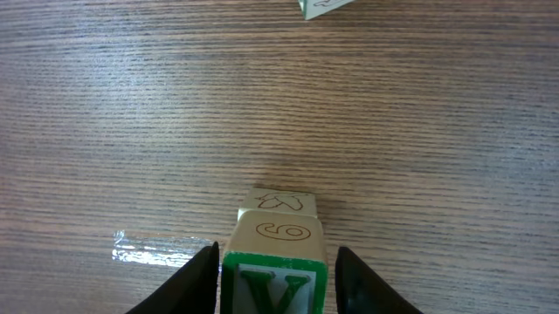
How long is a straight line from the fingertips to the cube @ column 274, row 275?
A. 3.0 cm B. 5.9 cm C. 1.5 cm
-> C
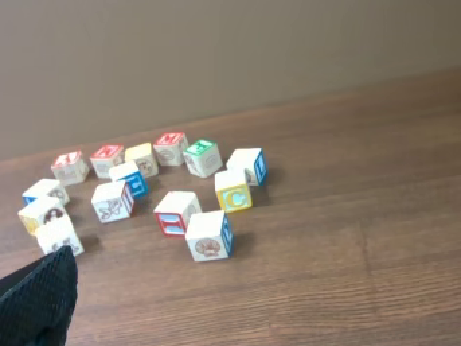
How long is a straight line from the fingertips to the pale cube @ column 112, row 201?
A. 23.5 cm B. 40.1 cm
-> B
